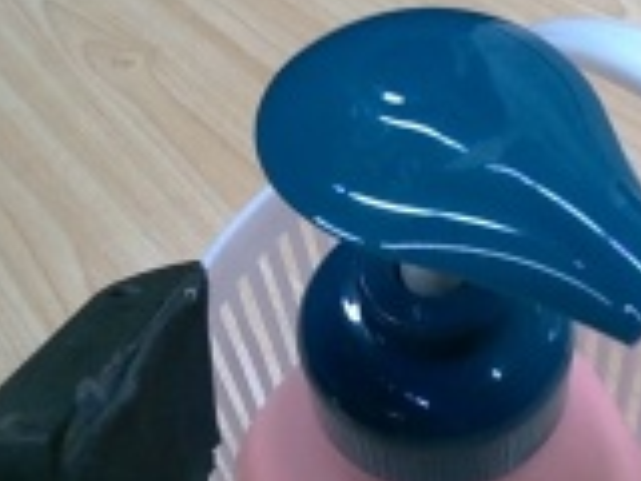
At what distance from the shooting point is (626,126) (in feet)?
1.03

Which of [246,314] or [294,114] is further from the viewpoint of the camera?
[246,314]

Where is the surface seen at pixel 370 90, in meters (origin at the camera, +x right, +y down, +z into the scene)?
(0.004, -0.012, 0.072)

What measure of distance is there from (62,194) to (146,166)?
0.03 metres

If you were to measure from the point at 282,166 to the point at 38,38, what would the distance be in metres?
0.34

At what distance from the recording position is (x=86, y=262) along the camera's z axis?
1.001 feet

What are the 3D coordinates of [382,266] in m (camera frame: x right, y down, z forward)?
(0.008, 0.003, 0.108)

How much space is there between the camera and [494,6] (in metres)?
0.36

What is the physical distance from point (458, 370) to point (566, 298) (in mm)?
39

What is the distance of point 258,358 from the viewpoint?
0.604 feet

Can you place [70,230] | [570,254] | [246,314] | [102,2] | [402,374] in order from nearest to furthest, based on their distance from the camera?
[570,254] < [402,374] < [246,314] < [70,230] < [102,2]

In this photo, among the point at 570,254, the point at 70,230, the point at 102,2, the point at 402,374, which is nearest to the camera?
the point at 570,254

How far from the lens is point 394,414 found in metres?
0.11

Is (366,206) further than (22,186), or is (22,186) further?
(22,186)

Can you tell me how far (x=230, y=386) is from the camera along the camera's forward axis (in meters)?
0.18

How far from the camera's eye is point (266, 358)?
18.5 cm

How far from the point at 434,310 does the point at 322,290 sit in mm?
19

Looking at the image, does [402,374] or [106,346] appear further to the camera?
[402,374]

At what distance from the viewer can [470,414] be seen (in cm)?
10.9

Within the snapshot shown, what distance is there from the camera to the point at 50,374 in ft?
0.25

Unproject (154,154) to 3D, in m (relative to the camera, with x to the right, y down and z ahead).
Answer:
(-0.059, -0.031, 0.333)

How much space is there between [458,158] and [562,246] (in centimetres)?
1.2

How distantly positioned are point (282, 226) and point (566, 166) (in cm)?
11.4
